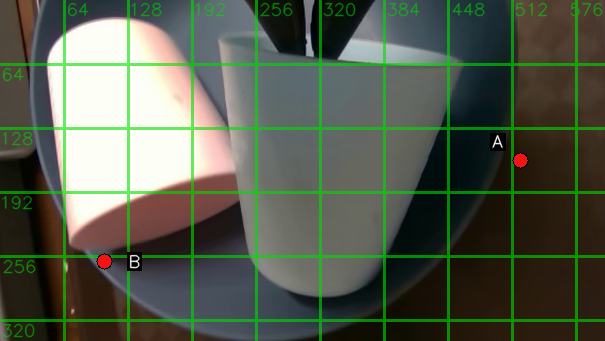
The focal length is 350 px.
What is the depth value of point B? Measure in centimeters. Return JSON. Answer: {"estimate_cm": 15.6}
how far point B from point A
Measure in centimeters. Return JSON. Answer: {"estimate_cm": 18.9}
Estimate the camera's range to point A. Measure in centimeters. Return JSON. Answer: {"estimate_cm": 14.6}
